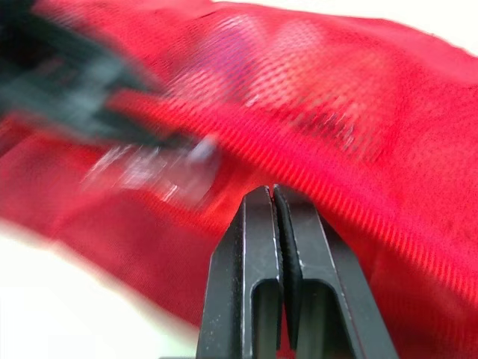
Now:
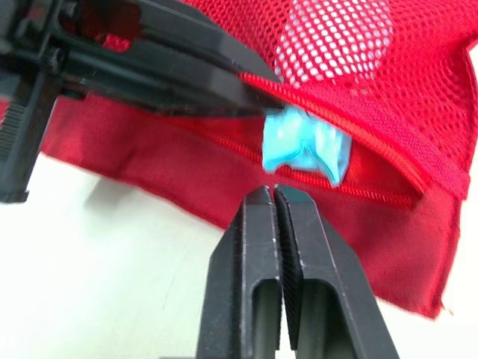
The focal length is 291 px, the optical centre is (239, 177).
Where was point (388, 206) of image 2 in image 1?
moved
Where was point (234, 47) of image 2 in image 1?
moved
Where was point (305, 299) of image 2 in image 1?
on the gripper
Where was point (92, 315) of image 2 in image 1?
out of view
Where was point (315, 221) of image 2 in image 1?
on the gripper
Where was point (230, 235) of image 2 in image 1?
on the gripper
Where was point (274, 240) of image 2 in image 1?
on the gripper
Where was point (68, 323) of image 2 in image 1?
out of view
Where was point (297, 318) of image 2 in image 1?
on the gripper
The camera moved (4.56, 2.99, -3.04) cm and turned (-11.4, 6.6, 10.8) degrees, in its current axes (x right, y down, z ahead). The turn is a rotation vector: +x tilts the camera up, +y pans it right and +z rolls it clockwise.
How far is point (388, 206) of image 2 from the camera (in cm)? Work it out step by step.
Match in image 1: it moved, so can't triangulate
Depth ≈ 11.2 cm
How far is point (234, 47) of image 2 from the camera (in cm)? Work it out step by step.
Match in image 1: it moved, so can't triangulate
Depth ≈ 9.2 cm
